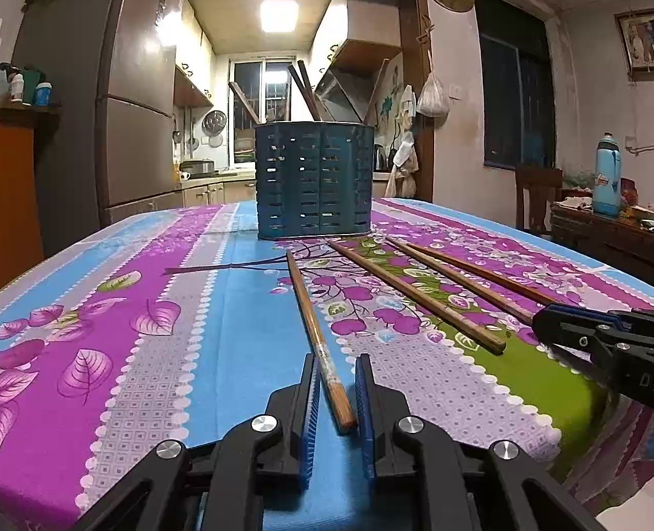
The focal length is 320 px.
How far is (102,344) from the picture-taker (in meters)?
0.147

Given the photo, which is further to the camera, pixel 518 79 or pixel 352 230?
pixel 518 79

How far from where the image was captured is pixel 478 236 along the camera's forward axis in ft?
1.349

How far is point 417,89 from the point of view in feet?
5.003

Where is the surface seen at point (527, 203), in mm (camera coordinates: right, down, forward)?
(1311, -423, 1738)

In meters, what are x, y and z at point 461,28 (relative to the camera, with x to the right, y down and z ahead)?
(0.788, -1.441, 1.366)

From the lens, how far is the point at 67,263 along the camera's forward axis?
1.018 ft

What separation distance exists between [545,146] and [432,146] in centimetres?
113.3

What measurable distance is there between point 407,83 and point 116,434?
2.022 m

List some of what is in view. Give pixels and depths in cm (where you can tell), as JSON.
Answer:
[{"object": "blue slotted utensil holder", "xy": [314, 180], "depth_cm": 36.0}, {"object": "blue bottle", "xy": [606, 174]}, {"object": "table", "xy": [81, 343], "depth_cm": 14.5}]

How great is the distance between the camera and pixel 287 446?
0.224 ft

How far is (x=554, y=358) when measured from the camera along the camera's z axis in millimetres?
132

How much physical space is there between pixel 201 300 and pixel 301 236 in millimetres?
190

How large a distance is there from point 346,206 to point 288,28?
3.170 m

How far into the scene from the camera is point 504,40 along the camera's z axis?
1494mm

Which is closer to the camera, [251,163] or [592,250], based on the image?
[592,250]

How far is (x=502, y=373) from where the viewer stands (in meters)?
0.126

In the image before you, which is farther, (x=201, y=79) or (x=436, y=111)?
(x=201, y=79)
